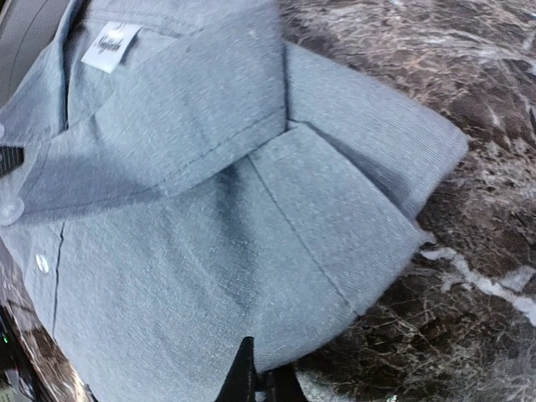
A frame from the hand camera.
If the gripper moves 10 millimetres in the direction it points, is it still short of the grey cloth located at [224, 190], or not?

yes

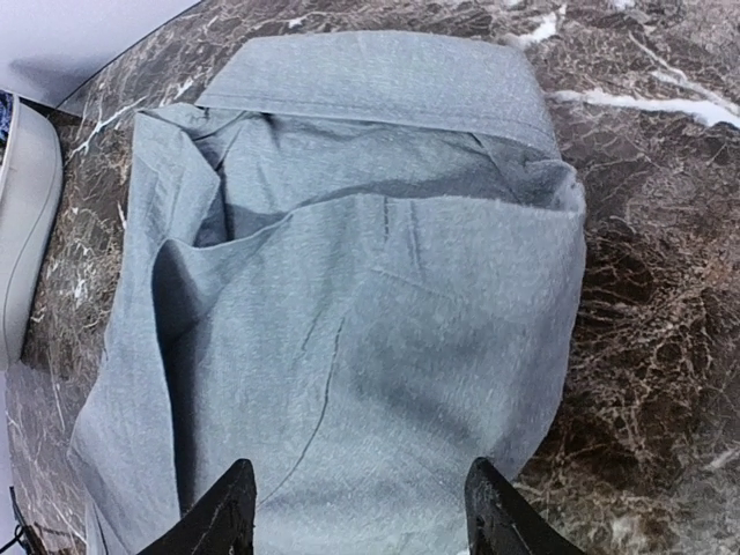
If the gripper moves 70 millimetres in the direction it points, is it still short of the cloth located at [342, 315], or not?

no

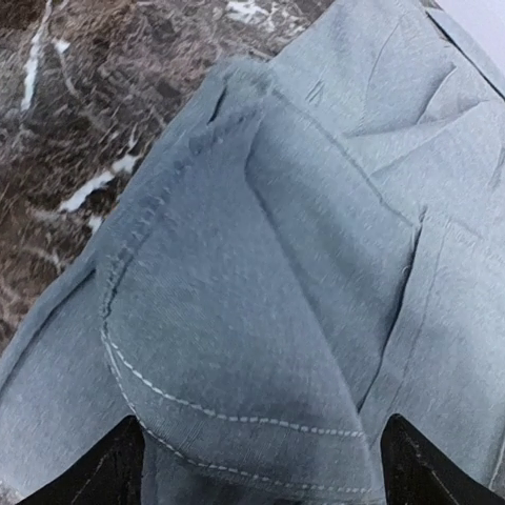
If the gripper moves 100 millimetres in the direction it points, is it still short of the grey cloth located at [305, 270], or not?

no

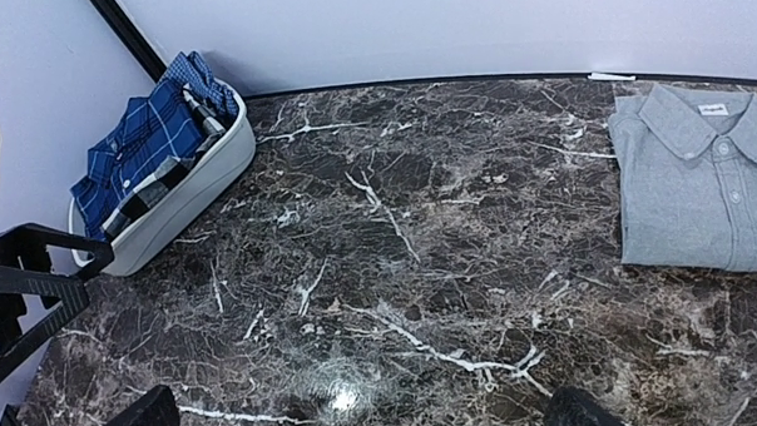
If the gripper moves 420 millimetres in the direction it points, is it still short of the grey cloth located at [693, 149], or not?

no

